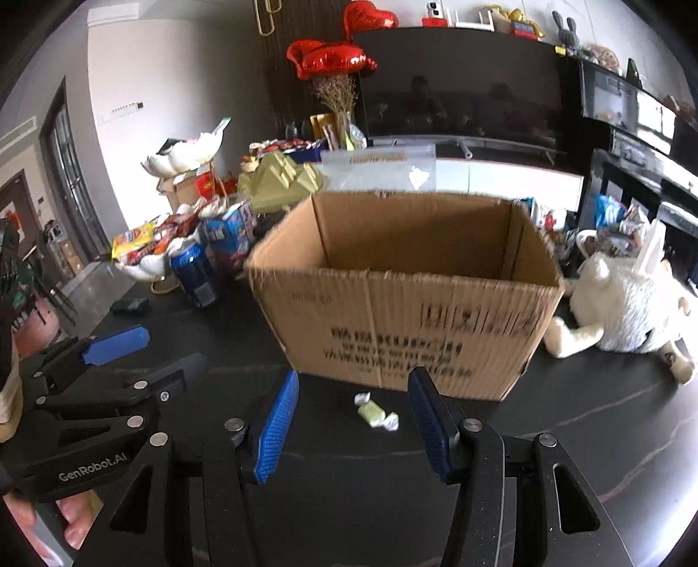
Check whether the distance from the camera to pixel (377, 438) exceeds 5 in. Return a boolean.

True

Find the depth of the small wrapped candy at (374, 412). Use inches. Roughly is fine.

About 9 in.

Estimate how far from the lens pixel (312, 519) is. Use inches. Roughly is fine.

About 7 in.

